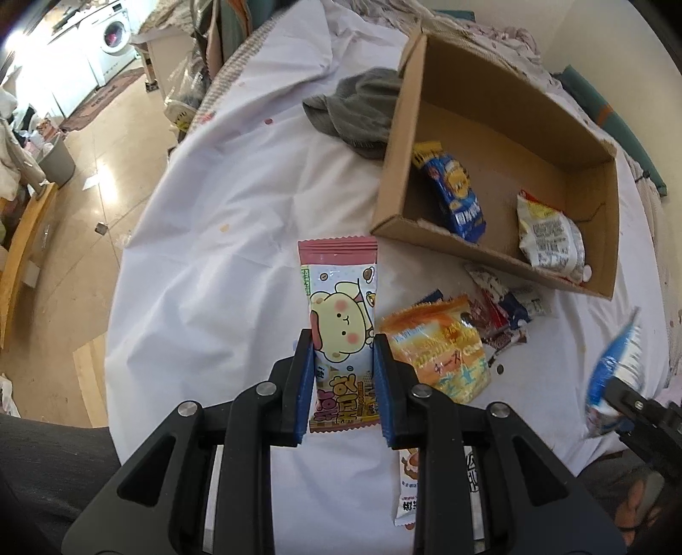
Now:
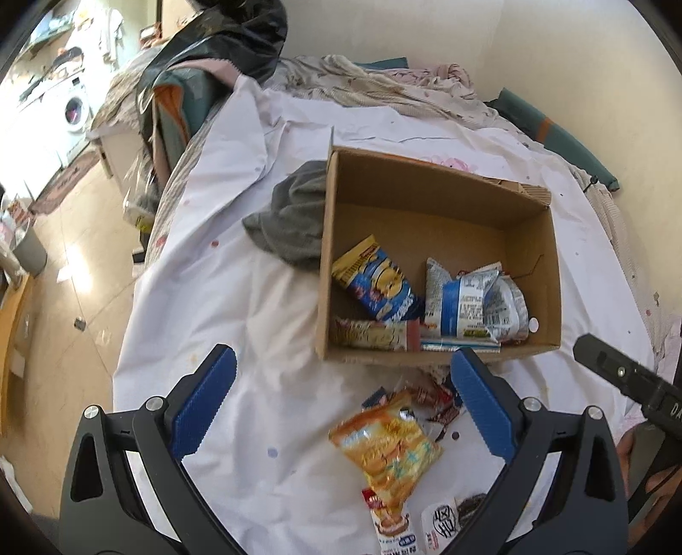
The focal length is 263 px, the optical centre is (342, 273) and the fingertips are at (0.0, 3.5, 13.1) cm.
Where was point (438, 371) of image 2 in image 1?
[497, 287]
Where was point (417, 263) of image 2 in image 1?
[484, 175]
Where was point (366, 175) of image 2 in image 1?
[453, 70]
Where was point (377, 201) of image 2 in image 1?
[452, 104]
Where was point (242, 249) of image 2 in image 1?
[299, 128]
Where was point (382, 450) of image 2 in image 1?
[436, 358]
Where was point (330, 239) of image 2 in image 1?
[416, 111]
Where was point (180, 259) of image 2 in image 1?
[228, 130]
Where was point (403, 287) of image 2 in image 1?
[469, 195]
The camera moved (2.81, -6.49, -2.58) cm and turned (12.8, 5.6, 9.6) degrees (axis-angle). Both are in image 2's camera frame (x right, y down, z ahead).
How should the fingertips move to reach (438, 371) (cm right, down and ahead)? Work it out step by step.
Same point in image 1: (497, 287)
Lens distortion: too large to triangulate
Depth ≈ 25.8 cm
Right of the camera ≈ 10.5 cm
Down from the camera ≈ 10.6 cm
Offset = (right, down, depth) - fingertips = (10.5, 10.6, 25.8) - (0.0, 3.5, 13.1) = (10.5, 7.1, 12.7) cm
Between the fingers? no
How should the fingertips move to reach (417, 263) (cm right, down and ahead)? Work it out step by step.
Same point in image 1: (484, 175)
Lens distortion: too large to triangulate
Depth ≈ 31.5 cm
Right of the camera ≈ 9.3 cm
Down from the camera ≈ -1.3 cm
Offset = (right, down, depth) - fingertips = (9.3, -1.3, 31.5) - (0.0, 3.5, 13.1) = (9.3, -4.8, 18.4) cm
Between the fingers? no
